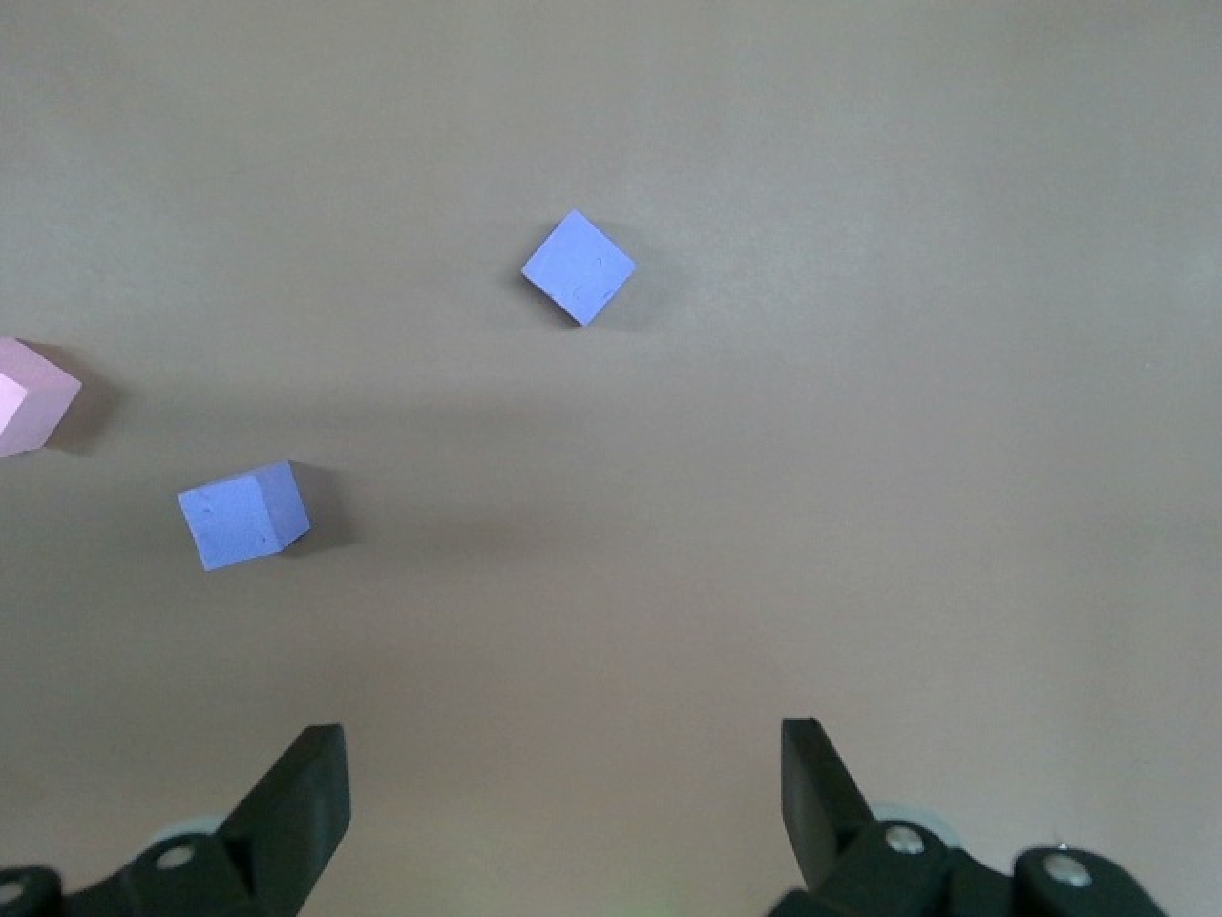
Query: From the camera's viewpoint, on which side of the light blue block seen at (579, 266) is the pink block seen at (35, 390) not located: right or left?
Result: right
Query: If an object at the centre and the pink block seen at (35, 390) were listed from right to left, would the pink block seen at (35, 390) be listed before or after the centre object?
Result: after
